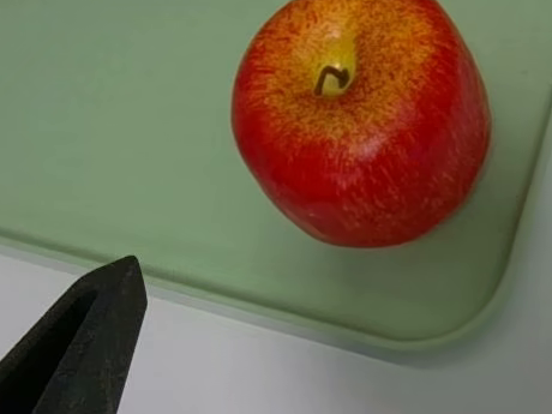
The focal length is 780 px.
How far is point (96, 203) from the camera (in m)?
0.325
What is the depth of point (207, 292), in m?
0.296
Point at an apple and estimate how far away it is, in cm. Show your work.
Position in the image: (361, 120)
Endpoints: (256, 178), (469, 50)
Size in the image = √((469 - 256)² + (178 - 50)²) = 249 px
True size ≈ 7.1 cm
Depth = focal length · true size / size in the image = 780 · 7.1 / 249 = 22.2 cm
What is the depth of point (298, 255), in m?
0.288
